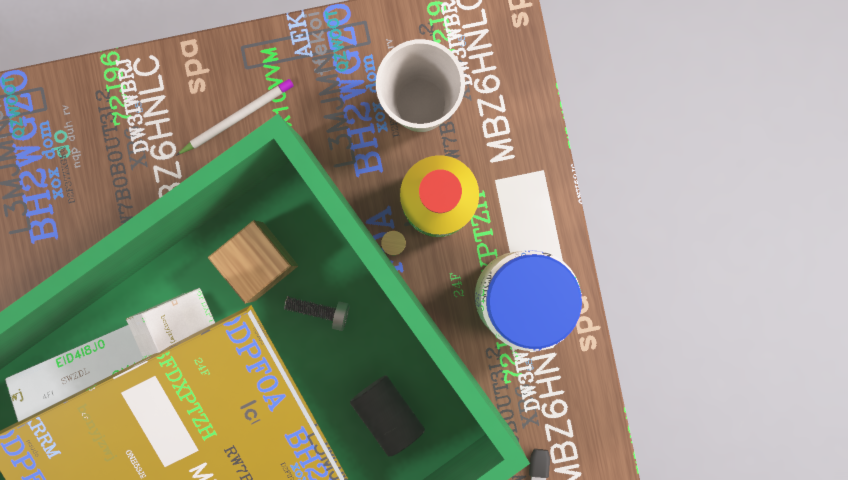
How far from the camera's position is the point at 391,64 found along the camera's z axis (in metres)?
0.69

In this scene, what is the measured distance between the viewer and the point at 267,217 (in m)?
0.77

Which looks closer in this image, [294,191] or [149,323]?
[149,323]

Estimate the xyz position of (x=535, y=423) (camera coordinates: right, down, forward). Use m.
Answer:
(0.092, 0.151, 0.763)

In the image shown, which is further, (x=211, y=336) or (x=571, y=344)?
(x=571, y=344)

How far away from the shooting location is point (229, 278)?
2.354ft

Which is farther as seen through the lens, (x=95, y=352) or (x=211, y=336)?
(x=95, y=352)

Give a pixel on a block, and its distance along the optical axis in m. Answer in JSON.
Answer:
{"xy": [253, 261], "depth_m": 0.718}

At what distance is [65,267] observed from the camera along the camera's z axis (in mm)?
647

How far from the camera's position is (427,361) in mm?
762

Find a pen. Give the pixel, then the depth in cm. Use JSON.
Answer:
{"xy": [237, 116], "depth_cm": 76.2}

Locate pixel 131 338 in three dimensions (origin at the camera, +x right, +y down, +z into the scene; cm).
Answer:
(-23.1, 7.8, 73.4)

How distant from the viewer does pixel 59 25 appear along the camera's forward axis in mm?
1625

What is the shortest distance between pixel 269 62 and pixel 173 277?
0.638 feet

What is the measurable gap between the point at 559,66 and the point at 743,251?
1.489ft

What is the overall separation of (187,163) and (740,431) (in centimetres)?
118.8

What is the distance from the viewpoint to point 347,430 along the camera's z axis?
0.76 meters

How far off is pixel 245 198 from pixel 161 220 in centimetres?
12.0

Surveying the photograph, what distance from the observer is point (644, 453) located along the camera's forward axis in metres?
1.61
